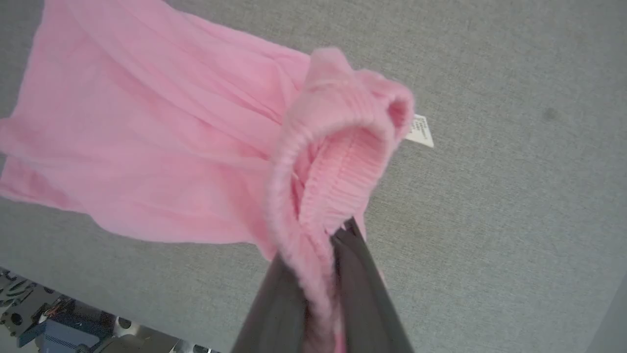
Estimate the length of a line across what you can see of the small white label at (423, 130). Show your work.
Physical size ≈ 1.7 cm
Endpoints: (419, 143), (427, 119)
Size in pixels = √((427 - 419)² + (143 - 119)²) = 25 px
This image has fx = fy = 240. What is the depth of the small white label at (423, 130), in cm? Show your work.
Distance = focal length × physical size / size in pixels = 240 × 1.7 / 25 = 16.3 cm
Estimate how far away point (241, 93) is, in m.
0.155
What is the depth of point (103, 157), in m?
0.157
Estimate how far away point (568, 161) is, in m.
0.178
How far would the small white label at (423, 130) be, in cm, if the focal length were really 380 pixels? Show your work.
Distance = focal length × physical size / size in pixels = 380 × 1.7 / 25 = 25.8 cm
